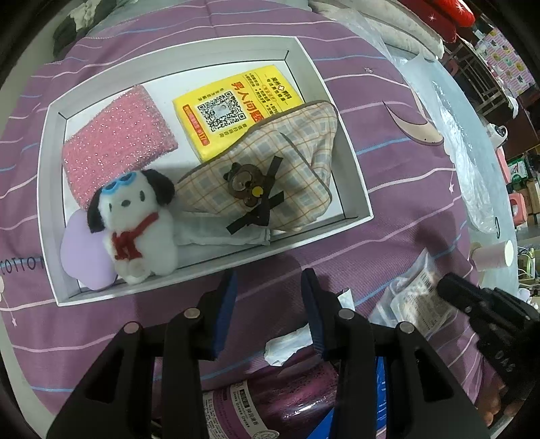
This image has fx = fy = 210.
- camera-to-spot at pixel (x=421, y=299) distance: 137 mm
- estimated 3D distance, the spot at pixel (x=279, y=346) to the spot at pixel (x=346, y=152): 151 mm
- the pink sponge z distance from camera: 125 mm
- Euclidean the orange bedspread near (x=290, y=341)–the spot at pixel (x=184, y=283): No orange bedspread visible
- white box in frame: Yes
